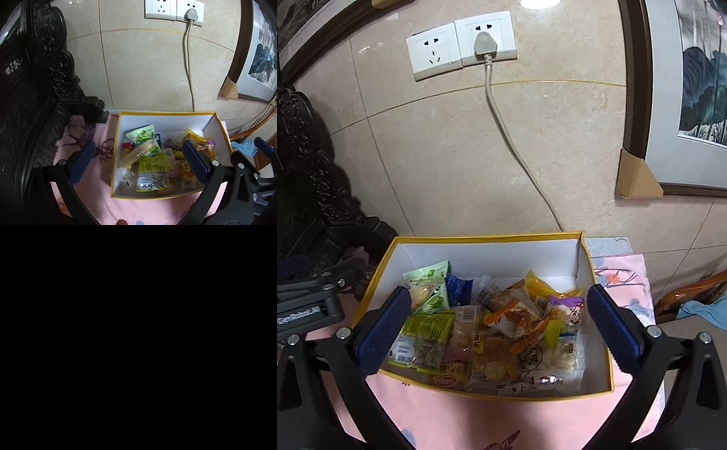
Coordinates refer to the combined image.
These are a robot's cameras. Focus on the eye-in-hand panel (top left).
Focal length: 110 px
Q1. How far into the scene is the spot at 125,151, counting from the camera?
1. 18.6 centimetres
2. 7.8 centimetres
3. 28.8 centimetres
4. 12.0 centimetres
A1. 3

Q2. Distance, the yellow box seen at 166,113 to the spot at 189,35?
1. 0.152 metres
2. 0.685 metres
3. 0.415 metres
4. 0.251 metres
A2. 4

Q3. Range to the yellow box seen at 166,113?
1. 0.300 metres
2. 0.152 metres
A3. 1

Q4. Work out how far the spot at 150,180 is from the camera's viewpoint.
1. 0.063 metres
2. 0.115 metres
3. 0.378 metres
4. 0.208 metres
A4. 4

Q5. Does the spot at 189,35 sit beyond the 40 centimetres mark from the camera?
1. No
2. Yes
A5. 1

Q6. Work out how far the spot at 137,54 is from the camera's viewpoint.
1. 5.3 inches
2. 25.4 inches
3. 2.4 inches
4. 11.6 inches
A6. 4

